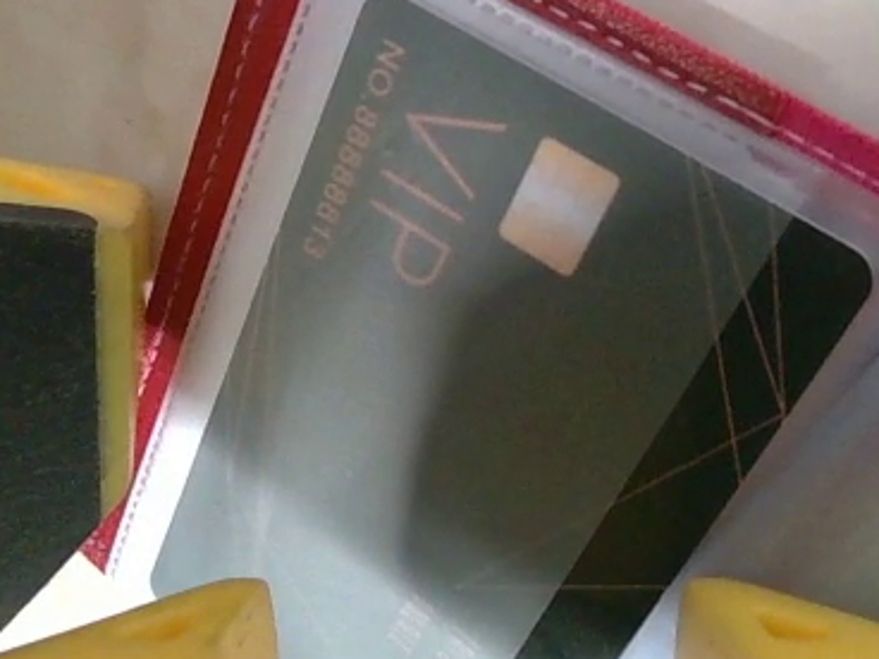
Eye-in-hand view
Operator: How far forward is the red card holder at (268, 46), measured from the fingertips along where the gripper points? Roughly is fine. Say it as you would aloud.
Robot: Four centimetres
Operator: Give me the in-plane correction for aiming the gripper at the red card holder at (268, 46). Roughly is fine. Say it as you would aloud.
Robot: Left two centimetres, then up five centimetres
